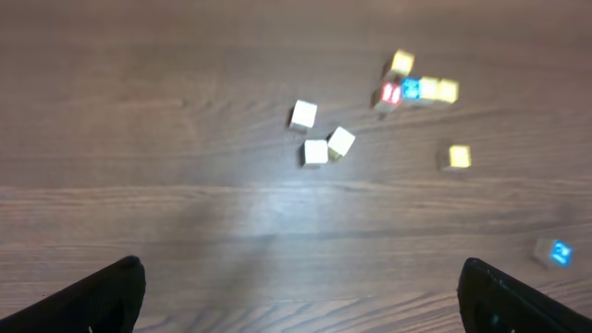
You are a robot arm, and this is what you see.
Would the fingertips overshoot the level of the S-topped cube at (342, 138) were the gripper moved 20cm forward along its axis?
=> No
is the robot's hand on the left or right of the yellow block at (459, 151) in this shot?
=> Left
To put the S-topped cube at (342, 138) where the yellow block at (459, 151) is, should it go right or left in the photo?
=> Right
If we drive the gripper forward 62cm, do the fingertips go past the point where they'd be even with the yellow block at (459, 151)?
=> Yes
